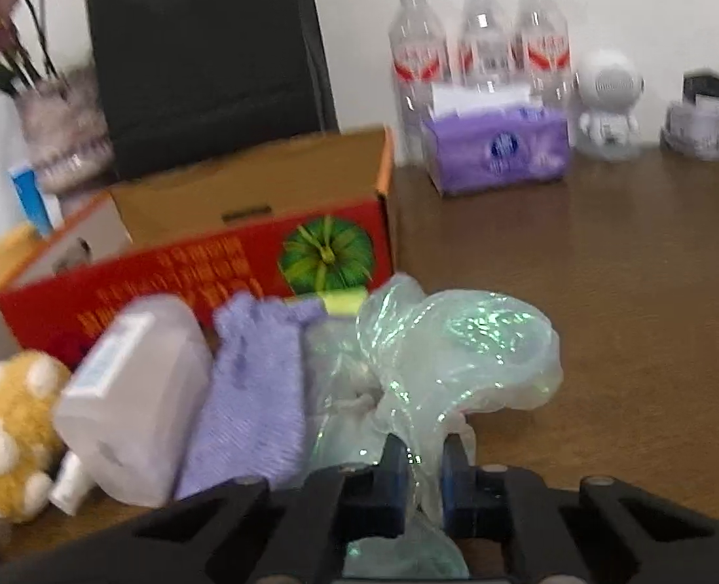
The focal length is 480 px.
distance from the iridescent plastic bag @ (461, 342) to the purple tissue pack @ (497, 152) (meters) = 0.34
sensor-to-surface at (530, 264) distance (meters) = 0.32
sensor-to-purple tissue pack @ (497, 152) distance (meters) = 0.44
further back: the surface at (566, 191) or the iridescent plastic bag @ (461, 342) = surface at (566, 191)
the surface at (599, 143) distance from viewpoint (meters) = 0.52
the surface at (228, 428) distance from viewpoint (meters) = 0.20
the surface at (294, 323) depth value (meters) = 0.23
